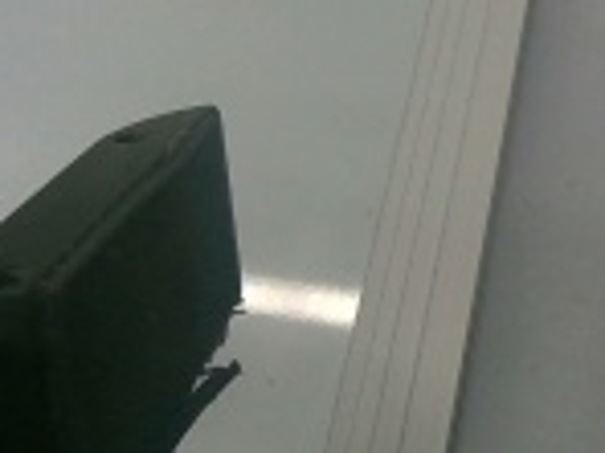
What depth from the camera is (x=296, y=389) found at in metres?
0.14

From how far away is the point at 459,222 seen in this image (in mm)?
135

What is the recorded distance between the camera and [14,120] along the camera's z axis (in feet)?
0.56

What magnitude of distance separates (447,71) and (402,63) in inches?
0.61

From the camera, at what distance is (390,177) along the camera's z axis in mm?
141

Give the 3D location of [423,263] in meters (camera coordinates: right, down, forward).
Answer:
(0.018, 0.005, 0.134)

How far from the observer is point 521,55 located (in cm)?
15.0

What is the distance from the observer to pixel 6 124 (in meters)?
0.17

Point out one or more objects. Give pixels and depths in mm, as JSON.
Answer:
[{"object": "frame strip", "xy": [468, 185], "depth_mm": 137}]

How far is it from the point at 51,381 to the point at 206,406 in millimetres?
75

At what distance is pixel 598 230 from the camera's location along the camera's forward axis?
0.462 ft

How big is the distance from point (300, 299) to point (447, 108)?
0.04 metres

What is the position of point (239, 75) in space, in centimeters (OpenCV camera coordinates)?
(-1.0, -2.7, 16.5)

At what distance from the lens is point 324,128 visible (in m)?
0.16

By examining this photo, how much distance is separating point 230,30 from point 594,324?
0.09 m
